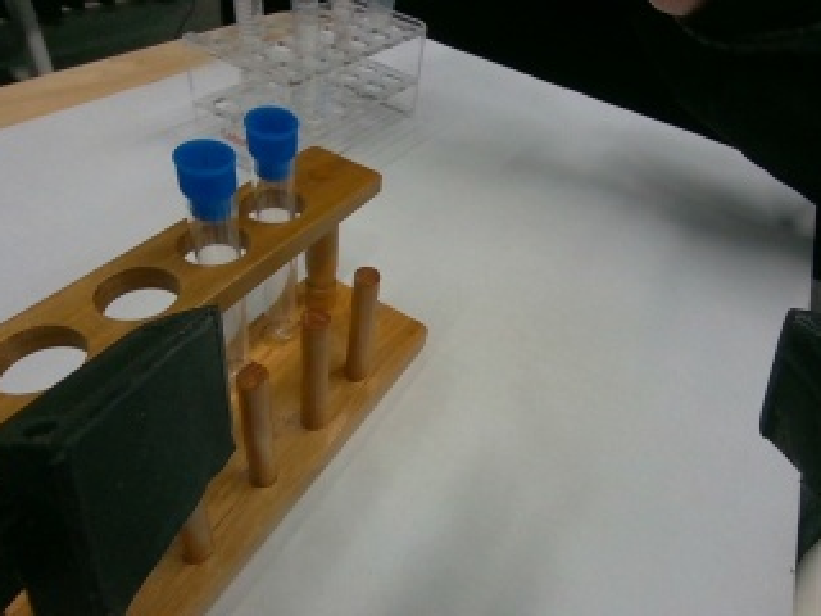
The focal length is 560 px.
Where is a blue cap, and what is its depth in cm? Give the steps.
Pixel: (273, 124)
Edges: (271, 106), (271, 180)
Span in the image = 180 − 106 = 74 px
Actual span ≈ 2.3 cm
Distance from the camera = focal length × actual span ÷ span in the image = 560 × 2.3 ÷ 74 = 17.4 cm
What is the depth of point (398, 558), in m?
0.202
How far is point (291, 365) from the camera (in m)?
0.239
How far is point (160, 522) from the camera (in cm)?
7.0
